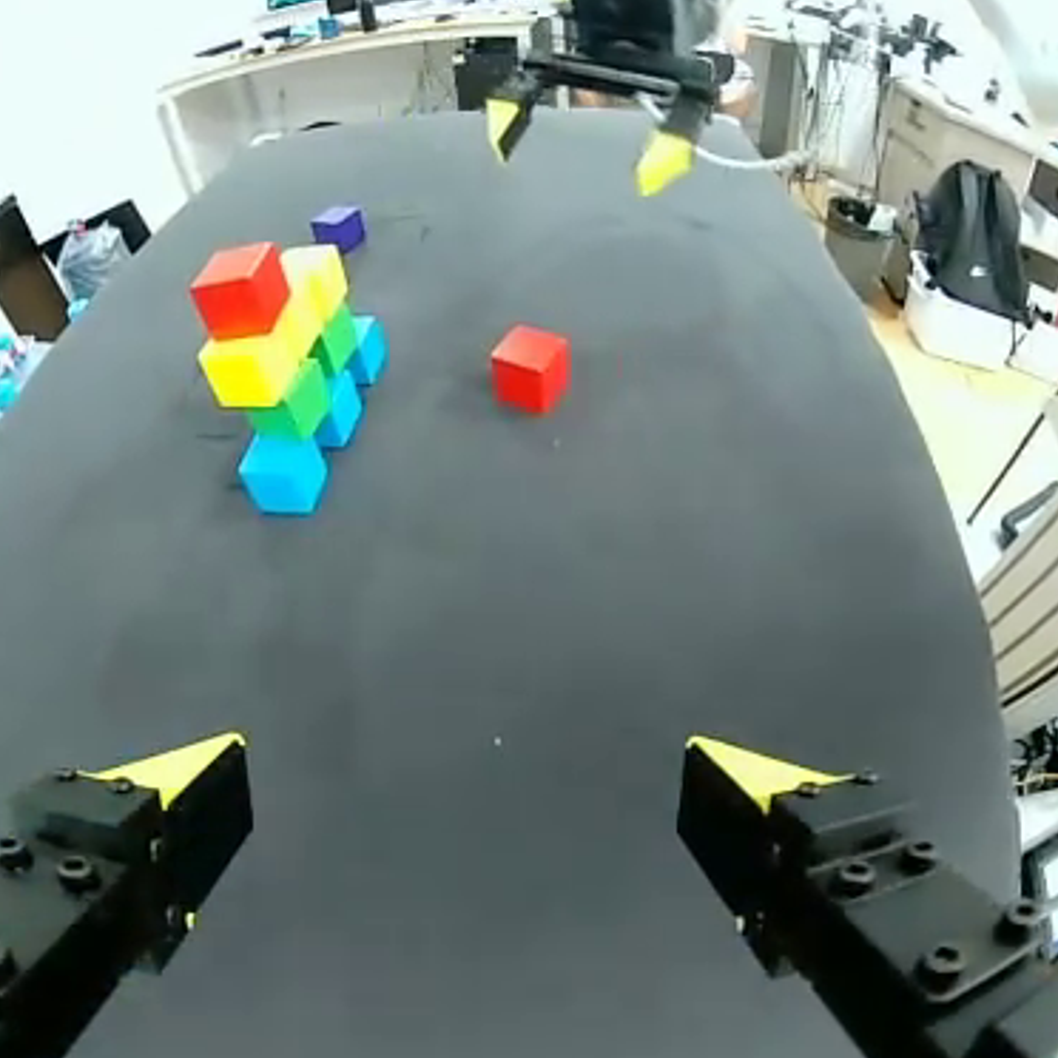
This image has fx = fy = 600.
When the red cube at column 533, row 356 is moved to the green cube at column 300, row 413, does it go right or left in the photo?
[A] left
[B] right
A
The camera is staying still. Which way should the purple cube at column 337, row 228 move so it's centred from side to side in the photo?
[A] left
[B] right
B
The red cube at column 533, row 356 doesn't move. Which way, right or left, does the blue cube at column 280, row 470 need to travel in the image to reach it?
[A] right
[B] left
A
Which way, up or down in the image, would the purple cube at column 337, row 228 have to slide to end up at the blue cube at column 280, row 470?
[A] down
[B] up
A
